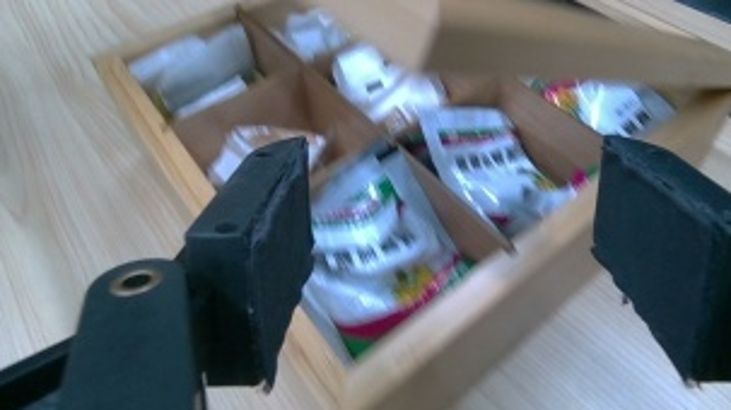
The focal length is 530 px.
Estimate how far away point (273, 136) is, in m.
0.255
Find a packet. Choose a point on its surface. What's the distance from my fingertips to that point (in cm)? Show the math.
Where the fingertips would meet: pixel (450, 165), depth ≈ 11.2 cm
Packet: pixel (389, 264), depth ≈ 19.2 cm
Forward = object depth - fingertip depth = 19.2 - 11.2 = 8.0 cm
Right of the fingertips ≈ -1.6 cm
Down from the fingertips ≈ 4.1 cm
Distance = √(forward² + right² + down²) = √(8.0² + (-1.6)² + 4.1²) = 9.1 cm
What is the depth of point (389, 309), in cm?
18.9
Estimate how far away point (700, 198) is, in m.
0.073
